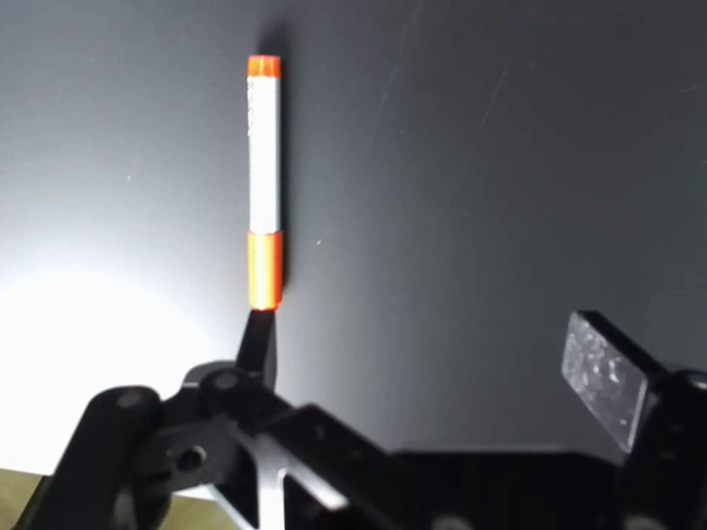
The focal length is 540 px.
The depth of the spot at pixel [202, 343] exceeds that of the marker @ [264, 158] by 4.3 cm.
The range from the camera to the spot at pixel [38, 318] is 31.1 cm.
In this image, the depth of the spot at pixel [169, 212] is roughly 30.1 cm.
